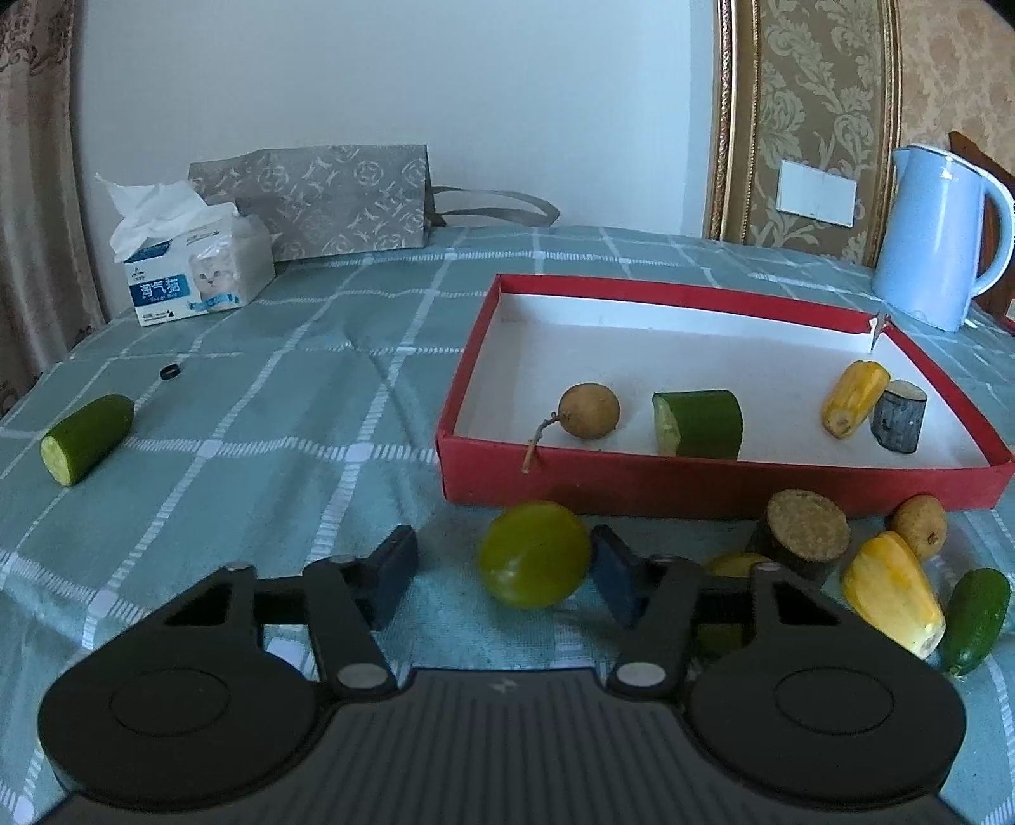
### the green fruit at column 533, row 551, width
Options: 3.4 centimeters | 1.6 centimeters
3.4 centimeters

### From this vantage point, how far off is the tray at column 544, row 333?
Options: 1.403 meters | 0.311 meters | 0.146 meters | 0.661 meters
0.311 meters

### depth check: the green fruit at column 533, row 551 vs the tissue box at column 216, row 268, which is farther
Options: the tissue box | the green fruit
the tissue box

